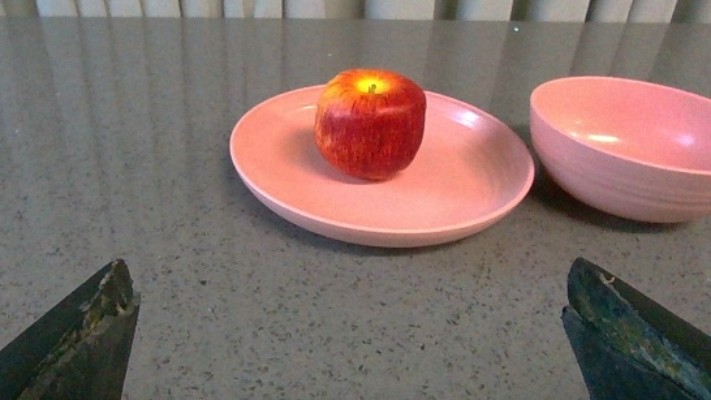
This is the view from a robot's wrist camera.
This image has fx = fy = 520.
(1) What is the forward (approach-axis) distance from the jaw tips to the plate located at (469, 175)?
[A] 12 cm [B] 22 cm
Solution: B
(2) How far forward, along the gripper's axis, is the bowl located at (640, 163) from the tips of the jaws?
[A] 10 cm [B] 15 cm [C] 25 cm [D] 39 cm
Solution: B
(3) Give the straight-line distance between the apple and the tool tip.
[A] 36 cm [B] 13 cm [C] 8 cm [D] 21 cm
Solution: D
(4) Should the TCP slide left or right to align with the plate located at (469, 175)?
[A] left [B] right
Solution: B
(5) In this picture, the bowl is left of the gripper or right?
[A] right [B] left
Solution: A
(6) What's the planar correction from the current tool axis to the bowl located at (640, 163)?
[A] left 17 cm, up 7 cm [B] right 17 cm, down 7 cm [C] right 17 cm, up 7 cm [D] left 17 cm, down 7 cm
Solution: B
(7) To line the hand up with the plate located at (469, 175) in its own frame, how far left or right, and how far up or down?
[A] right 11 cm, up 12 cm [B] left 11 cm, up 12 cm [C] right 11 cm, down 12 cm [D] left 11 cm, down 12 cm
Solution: C
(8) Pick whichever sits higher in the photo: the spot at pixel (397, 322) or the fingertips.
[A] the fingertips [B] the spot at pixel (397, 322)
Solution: A
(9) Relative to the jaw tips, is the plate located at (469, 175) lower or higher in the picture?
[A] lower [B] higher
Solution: B
